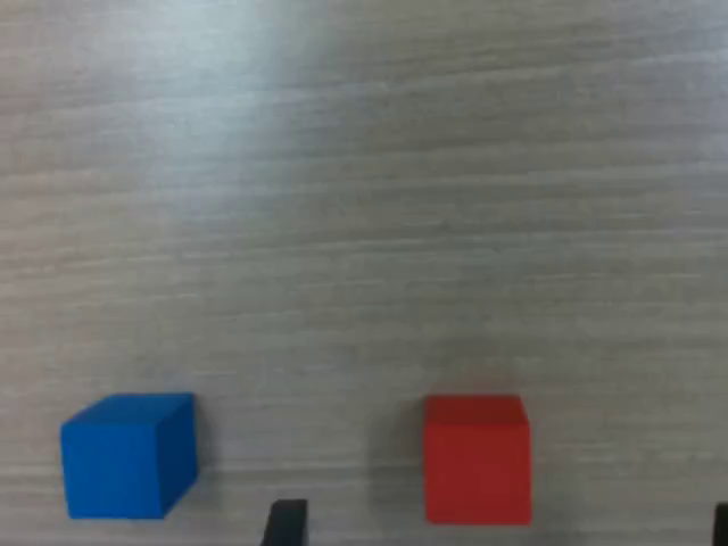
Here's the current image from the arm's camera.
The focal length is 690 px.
If I'm looking through this camera, how far away is the blue cube near x=129, y=455? I need it in cm. Round it. Digits only.
17
Measure the width of the blue cube near x=129, y=455 from the image. I need it in cm. Round it. Digits only.
4
Roughly how far is the blue cube near x=129, y=455 from the red cube near x=478, y=457 in the actual scene? I need it in cm. Round it. Digits only.
9
